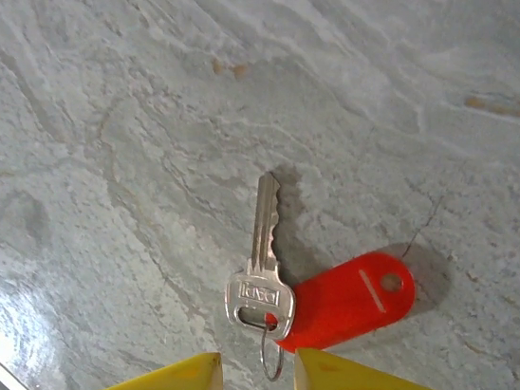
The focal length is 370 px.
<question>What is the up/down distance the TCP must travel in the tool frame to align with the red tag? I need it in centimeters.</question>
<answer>Up by 0.9 centimetres.</answer>
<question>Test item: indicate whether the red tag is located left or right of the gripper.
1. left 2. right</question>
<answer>2.</answer>
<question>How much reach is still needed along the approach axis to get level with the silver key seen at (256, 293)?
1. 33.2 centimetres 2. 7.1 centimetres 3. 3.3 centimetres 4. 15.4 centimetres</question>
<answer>3.</answer>
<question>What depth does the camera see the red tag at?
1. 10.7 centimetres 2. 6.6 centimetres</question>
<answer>1.</answer>
